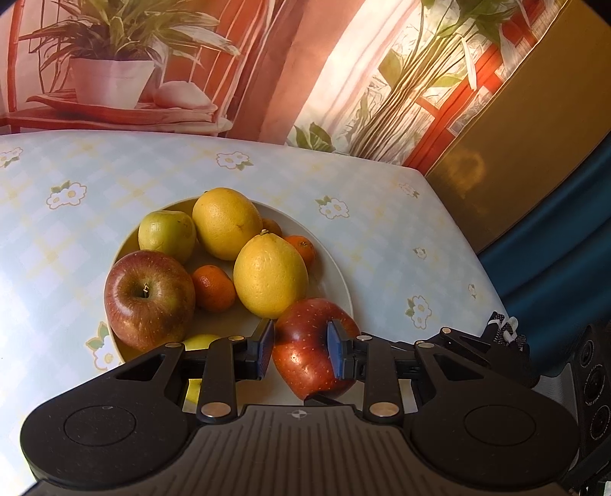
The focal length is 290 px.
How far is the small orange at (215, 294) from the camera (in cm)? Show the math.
Real size ≈ 3.2 cm
Edge pixels: (210, 264), (218, 312)
Size in the image = √((218 - 210)² + (312 - 264)²) = 49 px
Depth = focal length × real size / size in the image = 290 × 3.2 / 49 = 18.9 cm
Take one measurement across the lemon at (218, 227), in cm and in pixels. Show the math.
Real size ≈ 4.7 cm
Edge pixels: (202, 245), (245, 197)
Size in the image = √((245 - 202)² + (245 - 197)²) = 64 px
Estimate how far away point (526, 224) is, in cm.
56.7
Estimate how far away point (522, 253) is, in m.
0.572
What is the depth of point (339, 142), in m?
0.502
